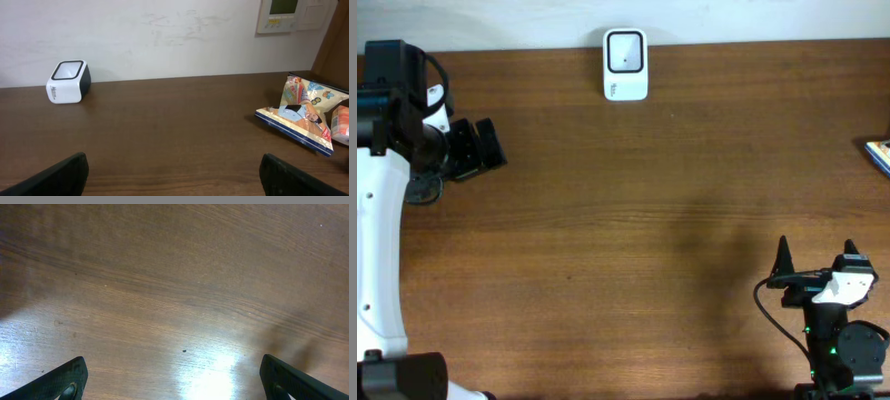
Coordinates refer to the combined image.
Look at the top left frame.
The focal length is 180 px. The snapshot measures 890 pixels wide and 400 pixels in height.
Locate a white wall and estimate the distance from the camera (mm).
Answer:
(163, 37), 565 mm

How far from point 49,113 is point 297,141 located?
0.578 meters

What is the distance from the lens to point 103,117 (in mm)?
434

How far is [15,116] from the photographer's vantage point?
45.0 centimetres

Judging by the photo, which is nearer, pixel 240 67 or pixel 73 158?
pixel 73 158

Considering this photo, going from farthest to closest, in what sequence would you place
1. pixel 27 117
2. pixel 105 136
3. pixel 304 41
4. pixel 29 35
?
1. pixel 304 41
2. pixel 29 35
3. pixel 27 117
4. pixel 105 136

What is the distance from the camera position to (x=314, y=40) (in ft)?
1.972

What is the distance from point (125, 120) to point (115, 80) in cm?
25.7

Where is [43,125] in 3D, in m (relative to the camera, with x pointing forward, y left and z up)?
(0.413, 0.304, -0.066)

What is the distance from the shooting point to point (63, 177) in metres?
0.075

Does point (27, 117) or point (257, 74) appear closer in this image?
point (27, 117)

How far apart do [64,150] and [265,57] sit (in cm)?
65.5

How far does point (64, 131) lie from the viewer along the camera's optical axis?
38.9cm

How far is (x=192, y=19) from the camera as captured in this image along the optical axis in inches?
21.38

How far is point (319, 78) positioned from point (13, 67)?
1.028 m

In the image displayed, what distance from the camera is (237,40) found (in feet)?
1.913

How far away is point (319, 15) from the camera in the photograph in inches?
21.97

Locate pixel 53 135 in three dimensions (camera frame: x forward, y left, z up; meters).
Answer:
(0.381, 0.258, -0.082)
